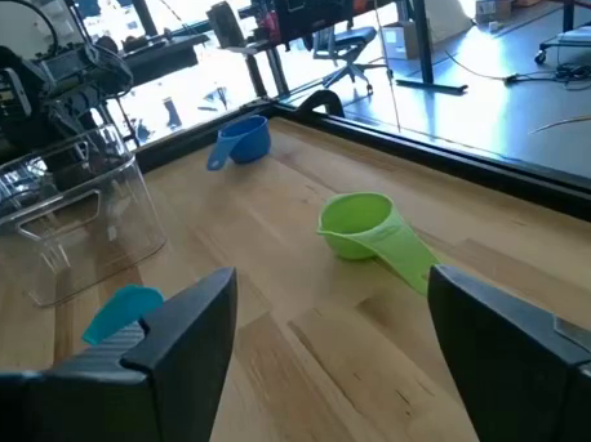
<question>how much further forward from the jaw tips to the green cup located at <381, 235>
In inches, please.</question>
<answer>About 8.0 in.</answer>
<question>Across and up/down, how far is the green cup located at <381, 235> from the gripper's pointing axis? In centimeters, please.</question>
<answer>5.4 cm to the right; 7.6 cm down.</answer>
